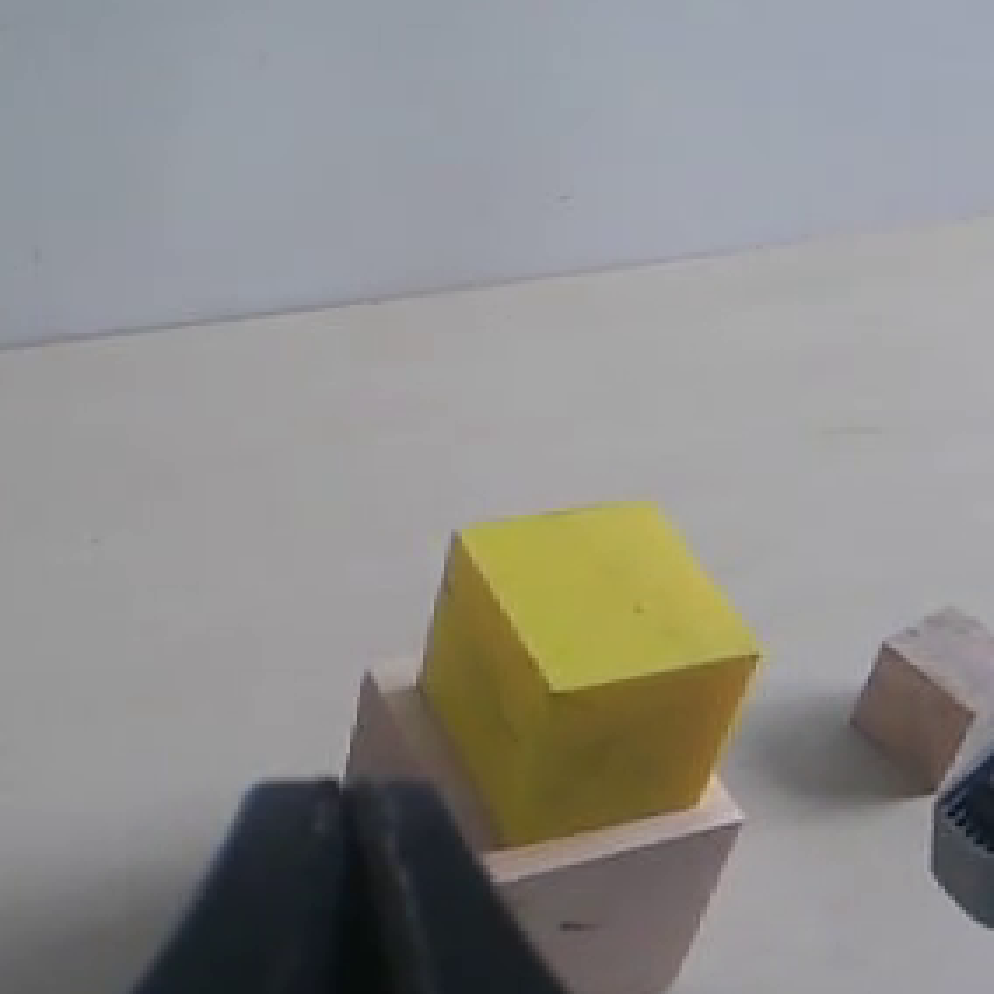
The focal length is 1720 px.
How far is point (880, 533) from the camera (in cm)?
69.5
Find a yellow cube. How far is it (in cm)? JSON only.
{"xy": [586, 666], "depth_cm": 41.7}
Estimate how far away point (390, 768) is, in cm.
48.5
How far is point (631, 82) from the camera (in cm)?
75.4
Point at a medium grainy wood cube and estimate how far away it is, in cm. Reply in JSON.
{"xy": [946, 694], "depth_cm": 57.4}
